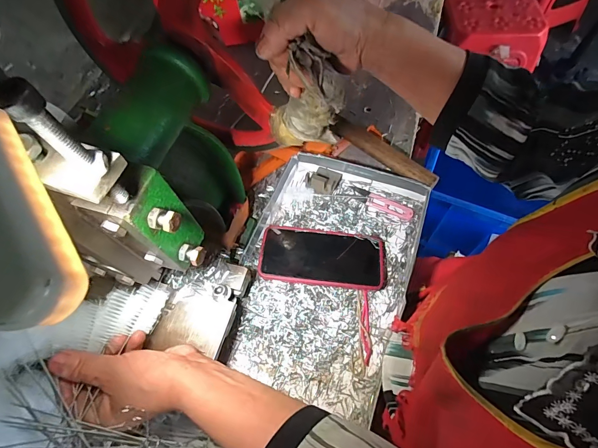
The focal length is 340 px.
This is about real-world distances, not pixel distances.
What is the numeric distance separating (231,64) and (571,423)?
0.359m

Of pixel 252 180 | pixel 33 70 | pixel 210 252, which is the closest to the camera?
pixel 210 252

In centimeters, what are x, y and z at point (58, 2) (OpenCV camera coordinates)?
(-22.3, -20.7, 33.2)

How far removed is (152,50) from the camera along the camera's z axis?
0.292m

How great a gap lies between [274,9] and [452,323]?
28.9 cm

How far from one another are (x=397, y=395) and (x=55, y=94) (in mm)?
783

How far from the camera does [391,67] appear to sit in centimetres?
29.7

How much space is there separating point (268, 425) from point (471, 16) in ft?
3.914

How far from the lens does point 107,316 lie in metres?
0.349

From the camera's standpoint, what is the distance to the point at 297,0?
242 mm

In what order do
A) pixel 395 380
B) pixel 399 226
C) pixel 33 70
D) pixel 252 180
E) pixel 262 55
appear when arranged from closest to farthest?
pixel 262 55, pixel 395 380, pixel 399 226, pixel 252 180, pixel 33 70

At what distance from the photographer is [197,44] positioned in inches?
12.62

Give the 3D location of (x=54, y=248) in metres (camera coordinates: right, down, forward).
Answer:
(-0.078, 0.008, 0.114)

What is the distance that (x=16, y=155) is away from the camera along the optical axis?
12.5cm

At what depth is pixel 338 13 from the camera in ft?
0.826

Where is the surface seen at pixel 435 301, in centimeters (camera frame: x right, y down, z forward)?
(14.1, 8.0, 34.3)

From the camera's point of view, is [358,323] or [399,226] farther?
[399,226]

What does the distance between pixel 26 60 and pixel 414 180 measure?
80.4cm

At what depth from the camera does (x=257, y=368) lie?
0.410 m

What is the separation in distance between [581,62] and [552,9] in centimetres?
29.3

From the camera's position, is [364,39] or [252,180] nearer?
[364,39]

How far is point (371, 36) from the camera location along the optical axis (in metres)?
0.270
